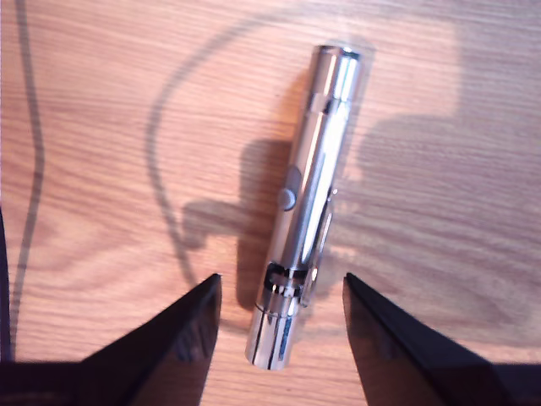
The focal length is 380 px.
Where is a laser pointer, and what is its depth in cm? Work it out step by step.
Location: (302, 206)
Opposite edges: (268, 368), (343, 45)
Size in pixels = sqrt((343 - 268)^2 + (368 - 45)^2) = 332 px
True size: about 11.3 cm
Depth = focal length * true size / size in pixels = 380 * 11.3 / 332 = 12.9 cm
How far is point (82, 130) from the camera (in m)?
0.15
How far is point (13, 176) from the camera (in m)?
0.16
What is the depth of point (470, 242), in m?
0.13
